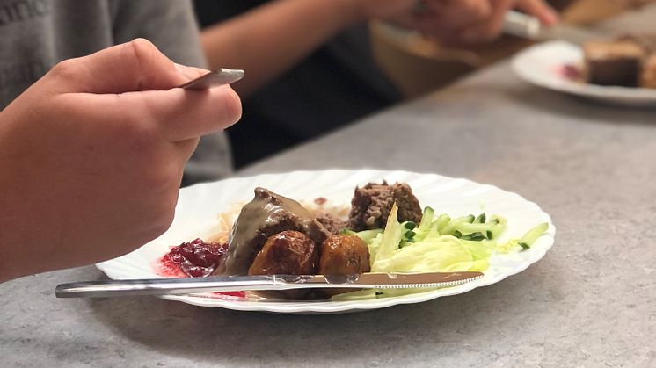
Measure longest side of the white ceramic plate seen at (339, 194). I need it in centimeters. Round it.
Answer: Around 26 cm long.
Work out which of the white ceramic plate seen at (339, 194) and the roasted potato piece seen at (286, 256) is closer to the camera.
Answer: Pretty sure it's the roasted potato piece.
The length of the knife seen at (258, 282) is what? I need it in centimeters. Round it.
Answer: My estimate is 20 cm.
